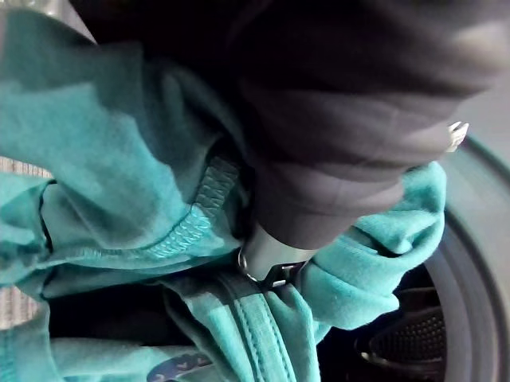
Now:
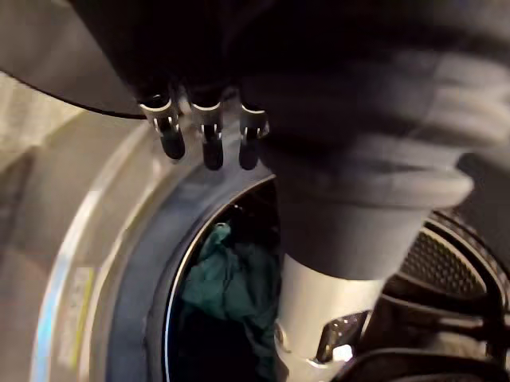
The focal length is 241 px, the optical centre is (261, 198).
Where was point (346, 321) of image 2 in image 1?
moved
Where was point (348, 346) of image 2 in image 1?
moved
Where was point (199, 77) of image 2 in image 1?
on the gripper
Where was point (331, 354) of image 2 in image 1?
moved
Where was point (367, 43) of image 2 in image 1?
on the gripper
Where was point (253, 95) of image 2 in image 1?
on the gripper
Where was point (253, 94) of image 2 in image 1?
on the gripper
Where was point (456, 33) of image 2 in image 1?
on the gripper
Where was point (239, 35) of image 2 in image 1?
on the gripper
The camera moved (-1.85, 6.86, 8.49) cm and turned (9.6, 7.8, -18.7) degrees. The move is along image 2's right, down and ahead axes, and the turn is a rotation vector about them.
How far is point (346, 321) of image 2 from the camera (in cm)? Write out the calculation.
Same point in image 1: it moved, so can't triangulate
Depth ≈ 7.7 cm
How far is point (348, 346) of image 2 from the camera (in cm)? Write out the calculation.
Same point in image 1: it moved, so can't triangulate
Depth ≈ 8.3 cm
